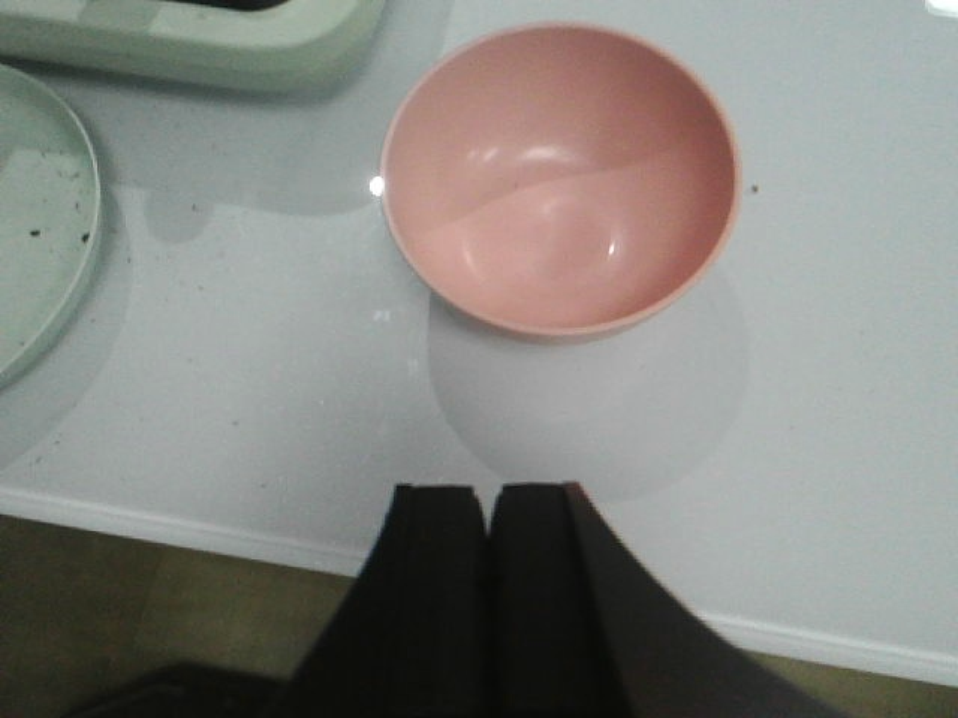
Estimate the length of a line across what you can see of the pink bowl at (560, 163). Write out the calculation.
Physical size ≈ 13.5 cm
Opposite edges: (385, 180), (738, 180)
Size in the image = 738 - 385 = 353 px
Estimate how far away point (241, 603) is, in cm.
85.2
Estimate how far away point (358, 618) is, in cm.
8.0
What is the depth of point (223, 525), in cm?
29.3
